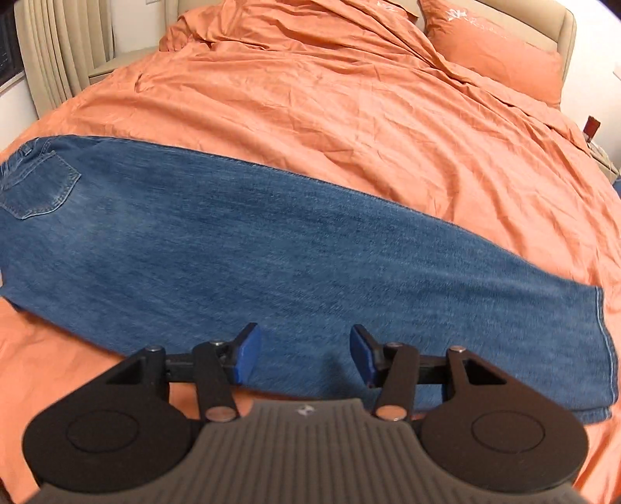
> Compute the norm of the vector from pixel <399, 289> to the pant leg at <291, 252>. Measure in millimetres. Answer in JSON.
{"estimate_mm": 91}
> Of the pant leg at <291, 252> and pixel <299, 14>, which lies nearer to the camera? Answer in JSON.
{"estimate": "pant leg at <291, 252>"}
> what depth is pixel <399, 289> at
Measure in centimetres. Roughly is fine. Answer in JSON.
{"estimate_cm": 22}
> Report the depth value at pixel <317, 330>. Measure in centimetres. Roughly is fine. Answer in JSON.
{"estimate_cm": 20}
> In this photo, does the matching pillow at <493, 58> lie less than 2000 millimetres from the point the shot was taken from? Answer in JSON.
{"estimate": true}
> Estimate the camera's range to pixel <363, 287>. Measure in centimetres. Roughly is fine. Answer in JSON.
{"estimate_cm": 22}
